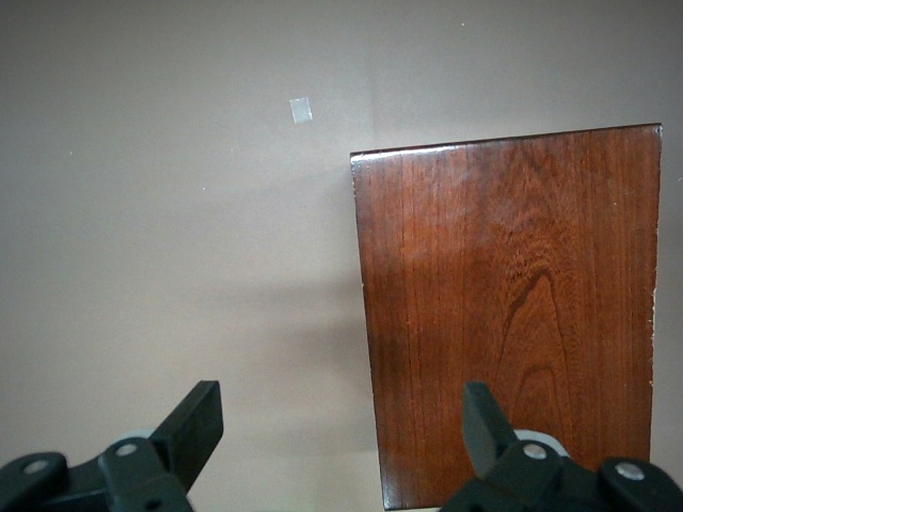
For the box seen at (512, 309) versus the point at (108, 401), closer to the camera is the box seen at (512, 309).
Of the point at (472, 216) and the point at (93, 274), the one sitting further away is the point at (93, 274).
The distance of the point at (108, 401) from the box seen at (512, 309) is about 59 centimeters.
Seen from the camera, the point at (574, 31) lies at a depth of 51 centimeters.
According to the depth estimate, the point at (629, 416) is 38 centimeters from the camera.
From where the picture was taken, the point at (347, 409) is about 61 centimeters away.
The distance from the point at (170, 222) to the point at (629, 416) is 57 centimeters.
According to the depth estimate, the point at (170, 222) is 57 centimeters from the camera.
